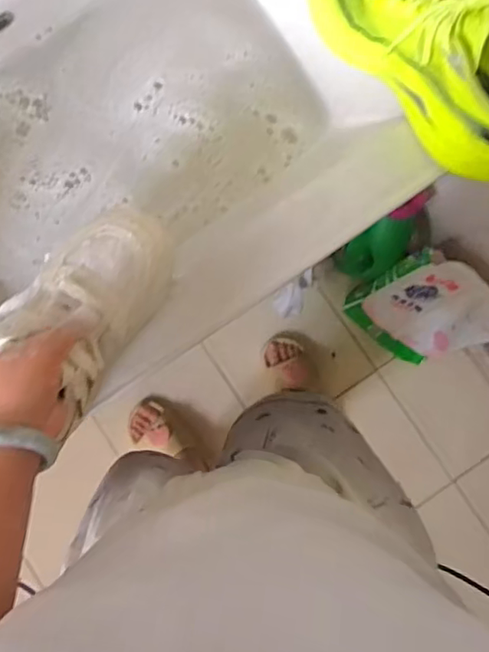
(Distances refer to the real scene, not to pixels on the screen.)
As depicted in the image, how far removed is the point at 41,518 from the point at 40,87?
966 millimetres

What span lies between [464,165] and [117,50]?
38.0 centimetres

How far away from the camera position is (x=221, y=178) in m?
0.607

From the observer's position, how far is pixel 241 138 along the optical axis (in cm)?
61.0

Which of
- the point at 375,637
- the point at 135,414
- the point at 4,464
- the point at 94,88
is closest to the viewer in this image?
the point at 375,637

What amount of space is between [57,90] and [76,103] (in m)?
0.025

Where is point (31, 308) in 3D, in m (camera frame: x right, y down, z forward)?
(-0.175, -0.015, 0.448)

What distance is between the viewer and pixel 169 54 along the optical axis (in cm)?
59.9

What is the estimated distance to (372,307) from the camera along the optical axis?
1246mm

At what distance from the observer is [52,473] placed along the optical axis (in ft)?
4.114

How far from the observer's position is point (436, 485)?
1.393 meters

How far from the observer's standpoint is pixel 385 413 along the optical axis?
1384mm

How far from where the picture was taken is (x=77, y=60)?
0.591 meters

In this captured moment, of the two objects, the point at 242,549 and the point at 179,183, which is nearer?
the point at 242,549

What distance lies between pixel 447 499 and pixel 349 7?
3.877 feet

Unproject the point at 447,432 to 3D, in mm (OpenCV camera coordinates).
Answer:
(457, 235, 1386)

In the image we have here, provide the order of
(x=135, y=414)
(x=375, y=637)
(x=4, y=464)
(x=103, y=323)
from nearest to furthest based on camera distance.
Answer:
(x=375, y=637), (x=4, y=464), (x=103, y=323), (x=135, y=414)

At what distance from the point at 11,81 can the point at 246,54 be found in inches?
10.36

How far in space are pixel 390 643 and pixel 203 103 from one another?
52.4 centimetres

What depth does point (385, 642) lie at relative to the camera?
10.37 inches

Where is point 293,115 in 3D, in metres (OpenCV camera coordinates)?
(0.052, -0.235, 0.619)

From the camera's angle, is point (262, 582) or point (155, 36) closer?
point (262, 582)

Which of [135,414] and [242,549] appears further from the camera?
[135,414]
